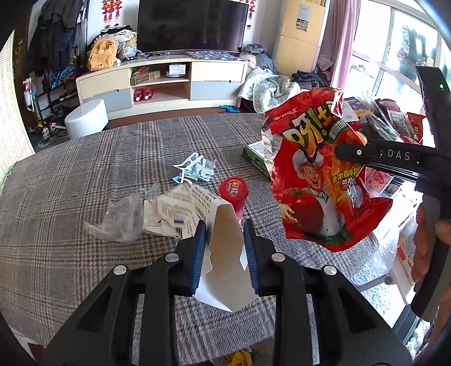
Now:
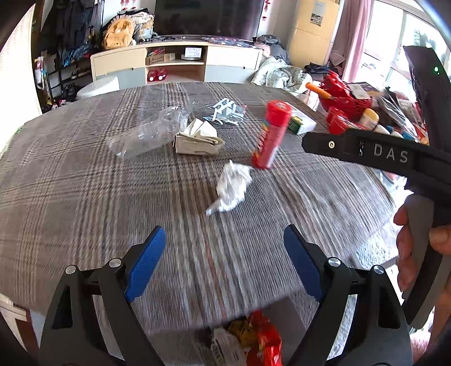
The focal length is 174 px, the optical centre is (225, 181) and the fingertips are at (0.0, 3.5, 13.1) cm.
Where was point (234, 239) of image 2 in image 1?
[199, 309]
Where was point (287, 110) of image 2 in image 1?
[240, 196]
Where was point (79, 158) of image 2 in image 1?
[66, 225]
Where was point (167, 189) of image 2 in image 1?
[143, 264]
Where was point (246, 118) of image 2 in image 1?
[219, 168]
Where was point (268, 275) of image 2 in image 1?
[227, 334]
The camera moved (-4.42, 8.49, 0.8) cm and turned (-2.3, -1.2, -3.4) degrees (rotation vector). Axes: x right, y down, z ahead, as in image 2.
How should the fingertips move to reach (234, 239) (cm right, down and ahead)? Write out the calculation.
In image 1: (199, 309)
Lens distortion: too large to triangulate
Depth by eye ~ 15.9 cm
Right of the camera ~ 0.8 cm
Down from the camera ~ 5.5 cm
Offset = (right, down, depth) - fingertips = (0.8, 5.5, 15.9) - (0.0, 3.5, 13.1) = (0.8, 2.0, 2.8) cm
Would closing now pinch that exact spot? no
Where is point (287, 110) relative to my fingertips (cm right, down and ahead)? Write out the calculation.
In image 1: (240, 196)
Lens distortion: too large to triangulate
Depth by eye ~ 16.9 cm
Right of the camera ~ 6.7 cm
Down from the camera ~ -7.7 cm
Offset = (right, down, depth) - fingertips = (6.7, -7.7, 16.9) - (0.0, 3.5, 13.1) = (6.7, -11.2, 3.8) cm
Would closing now pinch that exact spot? no
